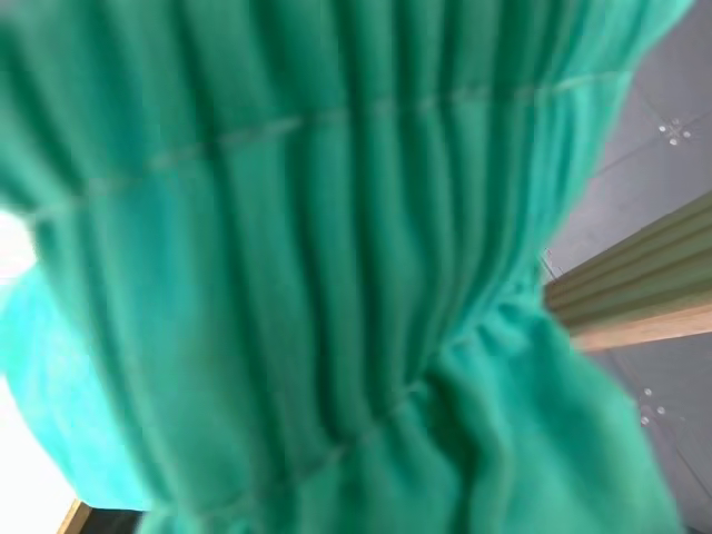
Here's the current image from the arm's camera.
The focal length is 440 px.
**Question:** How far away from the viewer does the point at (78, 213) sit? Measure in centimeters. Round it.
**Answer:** 8

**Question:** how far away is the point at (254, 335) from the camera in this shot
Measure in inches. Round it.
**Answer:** 2

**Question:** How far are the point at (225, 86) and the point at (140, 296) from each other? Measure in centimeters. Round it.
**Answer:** 3

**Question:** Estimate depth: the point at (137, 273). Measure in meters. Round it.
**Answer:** 0.07

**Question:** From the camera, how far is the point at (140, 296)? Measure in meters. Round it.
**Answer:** 0.06

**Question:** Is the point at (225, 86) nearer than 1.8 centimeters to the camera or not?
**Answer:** No

